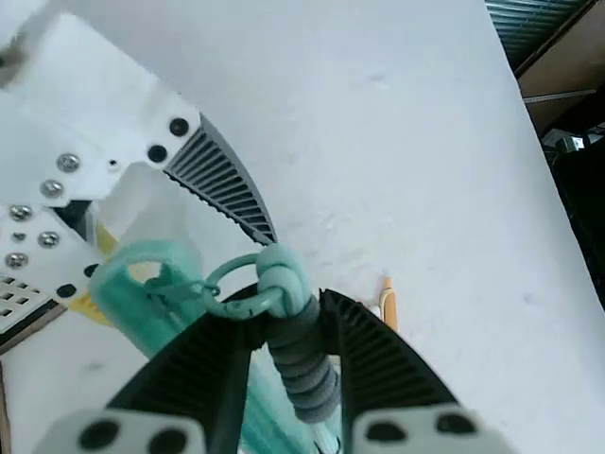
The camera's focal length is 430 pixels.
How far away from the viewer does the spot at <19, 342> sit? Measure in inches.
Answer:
Roughly 10.8 in.
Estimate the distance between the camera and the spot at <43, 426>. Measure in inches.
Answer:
Roughly 10.6 in.
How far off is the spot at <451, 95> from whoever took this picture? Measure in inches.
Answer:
Roughly 18.7 in.
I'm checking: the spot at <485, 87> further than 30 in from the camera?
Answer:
No.
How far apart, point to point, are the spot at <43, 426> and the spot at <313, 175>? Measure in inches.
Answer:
Roughly 10.6 in.
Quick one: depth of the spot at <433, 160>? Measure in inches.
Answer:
Roughly 17.4 in.
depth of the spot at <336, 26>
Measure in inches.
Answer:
Roughly 17.3 in.
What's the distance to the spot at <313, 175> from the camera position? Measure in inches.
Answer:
Roughly 15.2 in.
